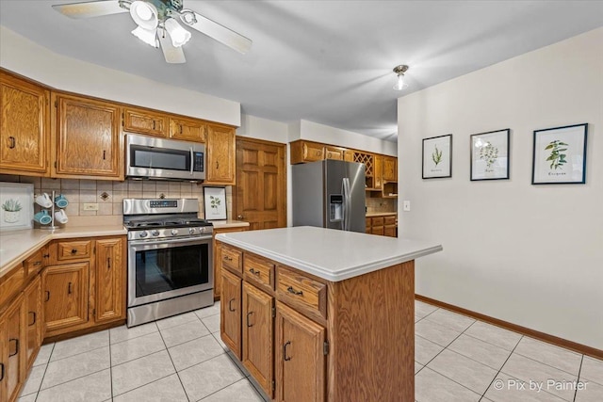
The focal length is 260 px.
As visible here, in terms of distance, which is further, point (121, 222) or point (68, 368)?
point (121, 222)

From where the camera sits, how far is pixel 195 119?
308cm

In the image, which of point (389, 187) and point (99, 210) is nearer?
point (99, 210)

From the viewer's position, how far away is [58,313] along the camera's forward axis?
2.15 m

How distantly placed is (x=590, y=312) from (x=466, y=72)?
2.26m

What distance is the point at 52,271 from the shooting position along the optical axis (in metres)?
2.11

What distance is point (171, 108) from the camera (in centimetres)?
288

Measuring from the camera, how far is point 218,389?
5.38 feet

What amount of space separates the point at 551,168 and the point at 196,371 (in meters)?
3.13

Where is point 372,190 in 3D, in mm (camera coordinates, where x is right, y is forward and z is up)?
(1427, 5270, 208)

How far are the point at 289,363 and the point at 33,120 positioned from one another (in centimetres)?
280

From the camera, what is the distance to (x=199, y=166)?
306cm

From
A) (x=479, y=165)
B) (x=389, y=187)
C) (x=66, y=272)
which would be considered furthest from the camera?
(x=389, y=187)

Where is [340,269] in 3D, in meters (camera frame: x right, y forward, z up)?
(0.15, 1.02, -0.27)

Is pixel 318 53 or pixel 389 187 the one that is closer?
pixel 318 53

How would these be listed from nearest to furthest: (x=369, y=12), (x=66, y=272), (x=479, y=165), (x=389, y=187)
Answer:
(x=369, y=12) < (x=66, y=272) < (x=479, y=165) < (x=389, y=187)

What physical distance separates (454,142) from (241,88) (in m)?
2.38

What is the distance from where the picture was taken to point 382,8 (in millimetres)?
1714

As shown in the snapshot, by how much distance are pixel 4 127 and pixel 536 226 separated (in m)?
4.34

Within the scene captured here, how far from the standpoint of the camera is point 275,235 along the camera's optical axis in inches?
74.0

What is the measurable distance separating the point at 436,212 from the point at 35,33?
391 cm

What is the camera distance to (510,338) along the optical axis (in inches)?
87.1

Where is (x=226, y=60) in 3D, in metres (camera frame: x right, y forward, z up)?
(-0.68, 2.38, 1.27)
